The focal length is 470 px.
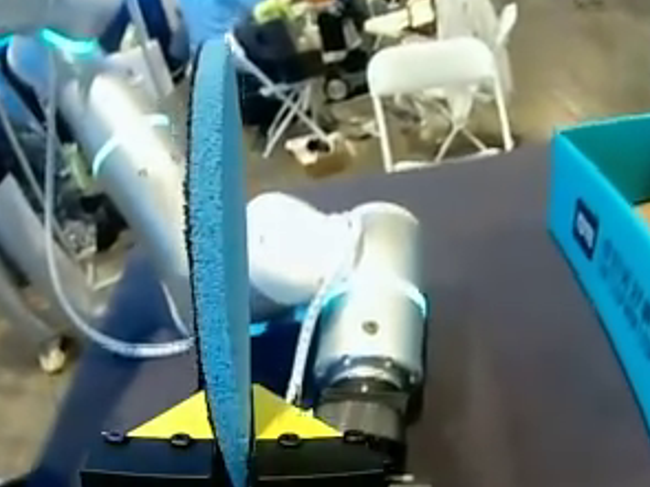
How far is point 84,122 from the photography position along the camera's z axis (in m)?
0.44

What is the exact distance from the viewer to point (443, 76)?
1398 millimetres

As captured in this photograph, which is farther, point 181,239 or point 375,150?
point 375,150

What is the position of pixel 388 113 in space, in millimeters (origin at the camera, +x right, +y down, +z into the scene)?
(415, -798, 2801)

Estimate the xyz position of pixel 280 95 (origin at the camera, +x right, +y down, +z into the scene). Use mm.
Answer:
(-246, -878, 2658)

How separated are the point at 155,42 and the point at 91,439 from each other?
473.6 centimetres

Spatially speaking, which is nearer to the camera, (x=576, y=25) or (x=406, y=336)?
(x=406, y=336)

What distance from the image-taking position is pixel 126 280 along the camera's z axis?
2.243 ft

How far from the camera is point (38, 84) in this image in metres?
0.45

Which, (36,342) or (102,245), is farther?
(102,245)

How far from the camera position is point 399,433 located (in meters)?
0.31

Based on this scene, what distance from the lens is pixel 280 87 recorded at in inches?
104.68

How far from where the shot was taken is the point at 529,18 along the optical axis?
4.44 metres

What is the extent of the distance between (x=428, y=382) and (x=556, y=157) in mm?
310

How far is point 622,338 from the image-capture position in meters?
0.40

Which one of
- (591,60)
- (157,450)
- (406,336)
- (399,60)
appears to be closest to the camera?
(157,450)

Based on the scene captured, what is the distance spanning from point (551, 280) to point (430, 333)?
16.9 cm

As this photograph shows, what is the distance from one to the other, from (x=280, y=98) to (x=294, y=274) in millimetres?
2456

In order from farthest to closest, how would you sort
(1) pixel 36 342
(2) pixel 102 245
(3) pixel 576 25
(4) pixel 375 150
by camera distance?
1. (3) pixel 576 25
2. (4) pixel 375 150
3. (2) pixel 102 245
4. (1) pixel 36 342

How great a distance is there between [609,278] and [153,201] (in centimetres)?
48.1

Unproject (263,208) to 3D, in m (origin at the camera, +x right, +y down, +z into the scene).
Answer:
(-0.053, -0.031, 0.399)

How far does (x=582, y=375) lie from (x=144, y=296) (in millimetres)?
584

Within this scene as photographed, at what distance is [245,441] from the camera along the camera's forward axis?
89 millimetres
